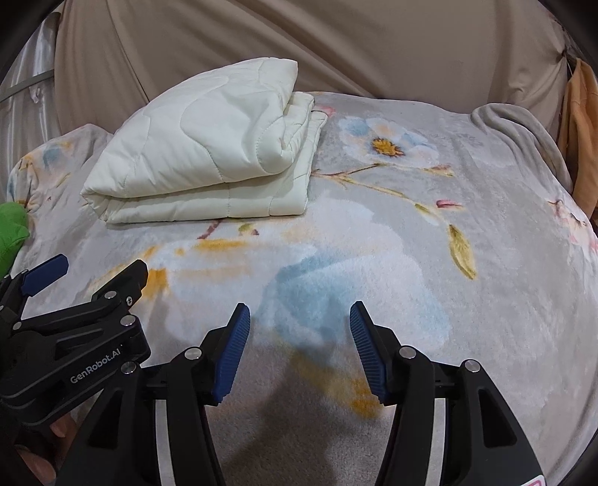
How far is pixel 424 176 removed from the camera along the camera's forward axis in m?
0.264

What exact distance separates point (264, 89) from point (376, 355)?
21.3cm

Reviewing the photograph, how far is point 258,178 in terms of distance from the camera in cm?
18.8

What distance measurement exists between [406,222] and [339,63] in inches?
18.11

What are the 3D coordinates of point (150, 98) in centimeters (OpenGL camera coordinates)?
(-43.9, 44.4, -45.2)

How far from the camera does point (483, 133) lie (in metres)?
0.361

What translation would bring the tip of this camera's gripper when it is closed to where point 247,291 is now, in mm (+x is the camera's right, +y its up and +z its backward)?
(-37, 9, -21)

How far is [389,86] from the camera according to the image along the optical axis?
44.0 cm

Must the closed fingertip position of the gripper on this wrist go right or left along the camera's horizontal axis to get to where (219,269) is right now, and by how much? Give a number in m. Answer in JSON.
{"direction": "left", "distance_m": 0.063}

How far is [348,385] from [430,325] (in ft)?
0.219

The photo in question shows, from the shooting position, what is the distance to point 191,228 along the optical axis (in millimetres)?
202

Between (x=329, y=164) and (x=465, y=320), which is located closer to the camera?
(x=465, y=320)

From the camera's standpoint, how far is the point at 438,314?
130 millimetres

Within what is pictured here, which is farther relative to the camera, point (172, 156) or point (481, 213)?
point (481, 213)

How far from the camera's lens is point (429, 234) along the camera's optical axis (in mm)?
188

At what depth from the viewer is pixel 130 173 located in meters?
0.164

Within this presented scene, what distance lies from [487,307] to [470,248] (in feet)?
0.214

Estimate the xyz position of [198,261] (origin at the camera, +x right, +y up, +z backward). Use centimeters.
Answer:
(-8.2, -0.9, -17.1)

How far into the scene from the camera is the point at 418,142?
0.328 meters

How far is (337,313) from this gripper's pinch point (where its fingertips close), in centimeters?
2.2

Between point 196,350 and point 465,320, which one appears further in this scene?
point 465,320

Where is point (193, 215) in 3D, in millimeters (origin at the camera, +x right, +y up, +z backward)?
(-101, 33, -198)

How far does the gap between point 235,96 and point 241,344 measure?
0.647ft

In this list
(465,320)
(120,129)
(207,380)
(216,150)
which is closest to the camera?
(207,380)

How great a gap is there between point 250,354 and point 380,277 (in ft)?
0.329

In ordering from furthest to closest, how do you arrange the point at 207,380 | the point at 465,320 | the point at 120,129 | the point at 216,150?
the point at 120,129, the point at 216,150, the point at 465,320, the point at 207,380

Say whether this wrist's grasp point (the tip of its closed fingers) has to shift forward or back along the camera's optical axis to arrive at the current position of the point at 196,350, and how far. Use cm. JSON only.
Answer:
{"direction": "back", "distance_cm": 5.3}
